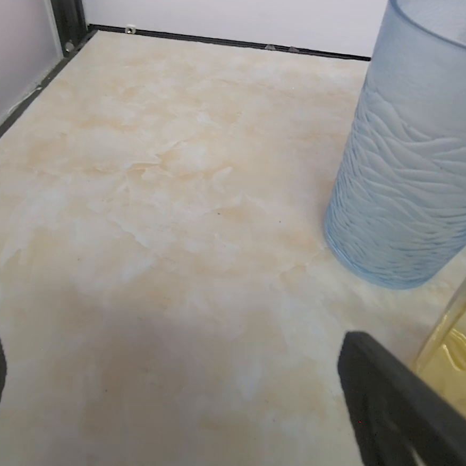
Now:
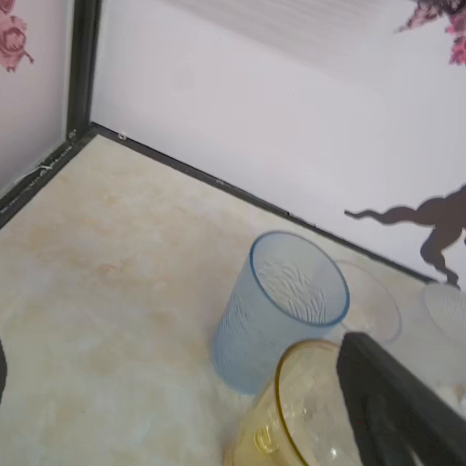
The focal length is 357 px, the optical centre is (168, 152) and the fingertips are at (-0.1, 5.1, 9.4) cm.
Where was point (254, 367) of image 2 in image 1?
[426, 231]
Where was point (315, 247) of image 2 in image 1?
out of view
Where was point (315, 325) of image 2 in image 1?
out of view
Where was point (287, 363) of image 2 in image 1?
out of view
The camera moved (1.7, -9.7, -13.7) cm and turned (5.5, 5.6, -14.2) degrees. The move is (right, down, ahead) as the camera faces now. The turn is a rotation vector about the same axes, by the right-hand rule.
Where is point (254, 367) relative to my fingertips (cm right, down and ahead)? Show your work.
In image 1: (426, 231)
Lens distortion: small
Without the rotation = (426, 231) rotated by (-5.5, -5.6, 14.2) degrees = (354, 317)
Disparity in x = 354 − 254 = 100 px
Pixels from centre = 354 − 168 = 186 px
Depth = (focal length × move right − pixels from centre × move ahead) / disparity = (357 × 1.7 − 186 × (-13.7)) / 100 = (606.9 − (-2548.2)) / 100 = 3155.1 / 100 = 31.6 cm
Right of the camera ≈ 7.5 cm
Down from the camera ≈ 17.9 cm
From the fingertips = (right, down, depth) − fingertips = (7.5, 17.9, 31.6) − (-0.1, 5.1, 9.4) = (7.6, 12.8, 22.2) cm
Between the fingers? no
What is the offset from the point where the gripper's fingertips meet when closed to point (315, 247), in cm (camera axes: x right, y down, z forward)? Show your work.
In image 1: out of view, so can't triangulate
Depth ≈ 31.8 cm
Right of the camera ≈ 13.1 cm
Down from the camera ≈ 7.9 cm
From the fingertips = (right, down, depth) − fingertips = (13.1, 7.9, 31.8) − (-0.1, 5.1, 9.4) = (13.2, 2.8, 22.4) cm
Between the fingers? no
